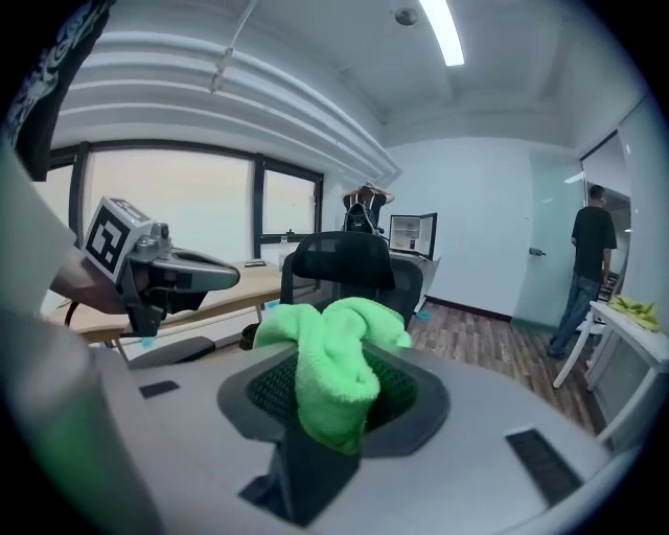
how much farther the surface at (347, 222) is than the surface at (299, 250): 2.6 feet
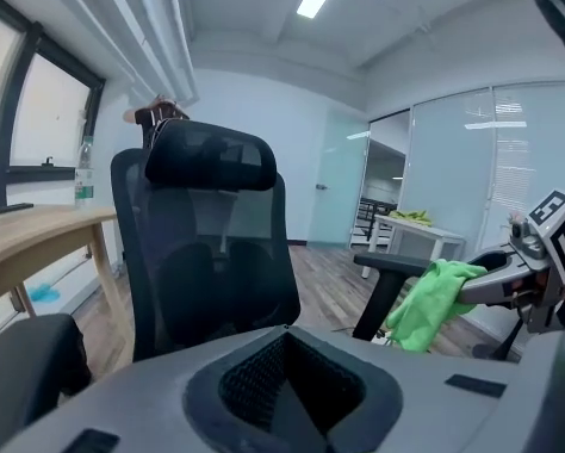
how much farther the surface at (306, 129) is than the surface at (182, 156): 7.1 feet
